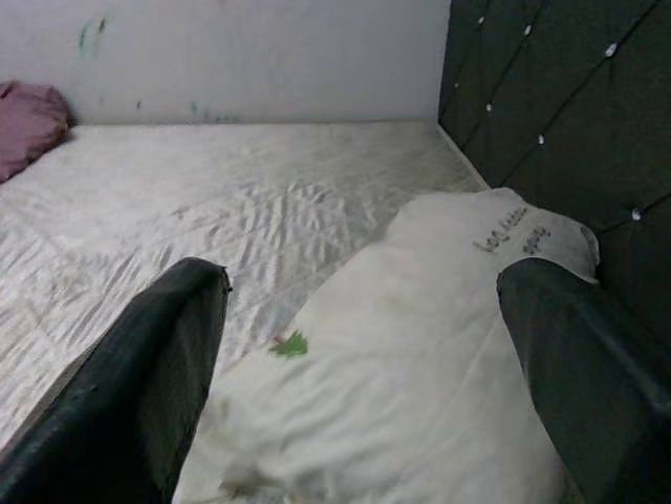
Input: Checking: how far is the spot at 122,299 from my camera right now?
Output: 0.710 metres
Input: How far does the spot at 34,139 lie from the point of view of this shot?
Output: 1.238 metres
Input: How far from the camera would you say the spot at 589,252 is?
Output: 0.610 metres
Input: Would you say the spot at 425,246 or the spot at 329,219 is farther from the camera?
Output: the spot at 329,219
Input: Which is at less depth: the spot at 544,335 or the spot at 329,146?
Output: the spot at 544,335
